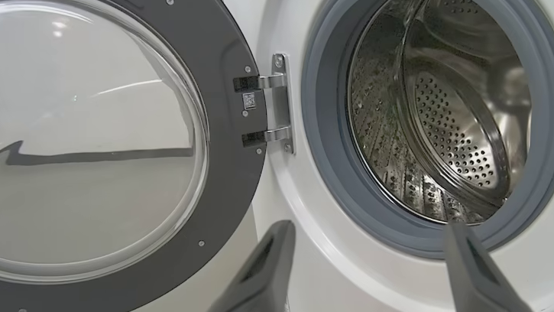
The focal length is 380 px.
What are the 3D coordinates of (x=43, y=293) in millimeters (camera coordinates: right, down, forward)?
(-260, 155, 467)

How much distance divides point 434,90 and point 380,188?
26.3 cm

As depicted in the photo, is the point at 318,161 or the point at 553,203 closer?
the point at 553,203

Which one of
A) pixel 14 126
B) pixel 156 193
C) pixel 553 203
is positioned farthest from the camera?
pixel 156 193

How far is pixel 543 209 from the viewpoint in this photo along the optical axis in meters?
0.301

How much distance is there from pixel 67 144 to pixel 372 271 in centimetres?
38.8

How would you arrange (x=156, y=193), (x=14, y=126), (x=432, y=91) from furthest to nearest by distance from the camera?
1. (x=432, y=91)
2. (x=156, y=193)
3. (x=14, y=126)

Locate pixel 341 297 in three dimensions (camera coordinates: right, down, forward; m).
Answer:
(0.093, 0.209, 0.540)

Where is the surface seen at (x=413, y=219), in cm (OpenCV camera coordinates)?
(18.3, 8.8, 48.4)

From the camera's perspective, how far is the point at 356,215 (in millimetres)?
494

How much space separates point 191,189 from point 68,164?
0.132 metres

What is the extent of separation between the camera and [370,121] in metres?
0.681

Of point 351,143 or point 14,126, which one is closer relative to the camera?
point 14,126

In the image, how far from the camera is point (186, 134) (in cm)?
48.1

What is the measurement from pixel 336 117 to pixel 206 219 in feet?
0.741

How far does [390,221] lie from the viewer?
0.476 m

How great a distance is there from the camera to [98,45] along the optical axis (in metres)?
0.418

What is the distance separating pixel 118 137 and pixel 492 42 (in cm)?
56.8

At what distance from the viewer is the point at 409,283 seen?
1.478 ft

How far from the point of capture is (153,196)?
49.0 centimetres

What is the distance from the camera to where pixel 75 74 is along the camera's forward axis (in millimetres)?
418

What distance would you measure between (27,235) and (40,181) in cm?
6.1
